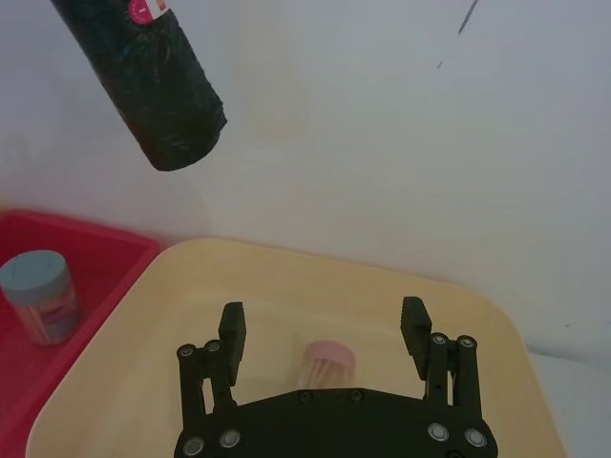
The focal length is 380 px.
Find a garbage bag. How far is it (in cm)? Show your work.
Pixel: (153, 86)
Edge pixels: (107, 91), (188, 41)
Apparent size = √((188 - 107)² + (91 - 41)²) = 95 px
Physical size ≈ 4.2 cm
Depth = focal length × physical size / apparent size = 380 × 4.2 / 95 = 16.8 cm
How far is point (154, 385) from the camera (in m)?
0.327
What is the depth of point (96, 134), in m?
0.355
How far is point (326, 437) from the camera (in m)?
0.099
